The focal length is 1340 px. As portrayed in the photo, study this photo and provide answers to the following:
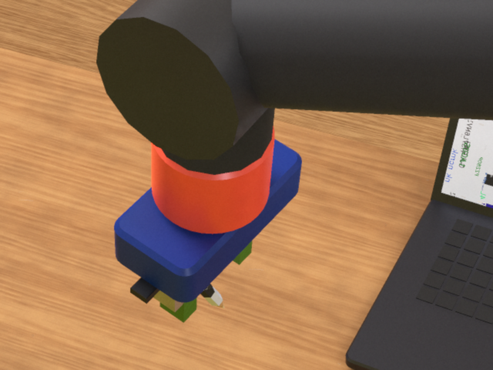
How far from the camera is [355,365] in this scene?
1.175m

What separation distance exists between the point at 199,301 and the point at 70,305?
0.120 m

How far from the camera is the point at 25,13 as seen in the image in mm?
2877

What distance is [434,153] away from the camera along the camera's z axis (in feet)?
8.267

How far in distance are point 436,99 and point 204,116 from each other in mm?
125

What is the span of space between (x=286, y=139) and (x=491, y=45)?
0.834 metres

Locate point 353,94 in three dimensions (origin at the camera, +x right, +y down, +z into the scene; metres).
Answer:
(0.050, -0.042, 0.625)

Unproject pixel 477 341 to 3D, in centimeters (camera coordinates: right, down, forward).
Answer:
(20.5, 13.9, 118.5)

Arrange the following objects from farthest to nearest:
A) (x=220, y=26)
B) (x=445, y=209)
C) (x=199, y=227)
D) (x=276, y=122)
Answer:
(x=276, y=122) > (x=445, y=209) > (x=199, y=227) > (x=220, y=26)

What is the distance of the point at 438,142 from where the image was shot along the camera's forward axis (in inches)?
100.10

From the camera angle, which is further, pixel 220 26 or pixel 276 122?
pixel 276 122

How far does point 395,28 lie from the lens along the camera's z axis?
598 mm

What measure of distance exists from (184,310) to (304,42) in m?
0.263

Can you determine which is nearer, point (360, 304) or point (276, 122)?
point (360, 304)

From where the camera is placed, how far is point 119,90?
0.692m

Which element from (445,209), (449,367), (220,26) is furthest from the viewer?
(445,209)

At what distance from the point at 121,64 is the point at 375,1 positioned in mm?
142

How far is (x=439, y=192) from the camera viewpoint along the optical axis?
4.296 ft

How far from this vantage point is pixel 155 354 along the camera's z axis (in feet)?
3.943

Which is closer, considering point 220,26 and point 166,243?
point 220,26

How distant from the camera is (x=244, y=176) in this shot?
0.739 meters

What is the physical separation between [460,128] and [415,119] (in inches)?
51.76

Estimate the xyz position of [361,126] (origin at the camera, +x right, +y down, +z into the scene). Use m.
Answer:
(0.223, -0.112, 2.581)
